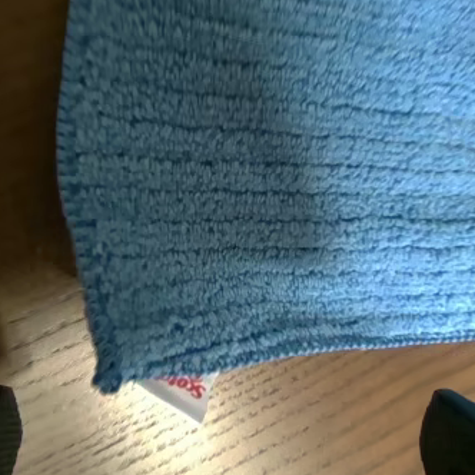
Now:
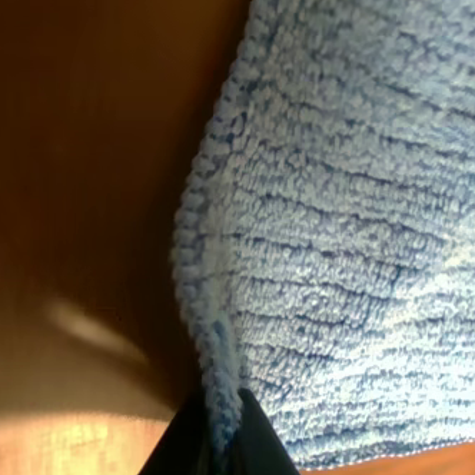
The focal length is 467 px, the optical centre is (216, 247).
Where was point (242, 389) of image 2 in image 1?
moved
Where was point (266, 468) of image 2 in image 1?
on the gripper
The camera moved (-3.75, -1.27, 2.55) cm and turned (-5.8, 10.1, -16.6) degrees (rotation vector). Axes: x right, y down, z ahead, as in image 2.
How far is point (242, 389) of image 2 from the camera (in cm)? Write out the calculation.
Match in image 1: it moved, so can't triangulate
Depth: about 9.2 cm
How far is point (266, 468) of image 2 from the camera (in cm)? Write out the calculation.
Match in image 1: it moves with the camera, so can't triangulate
Depth: about 6.2 cm
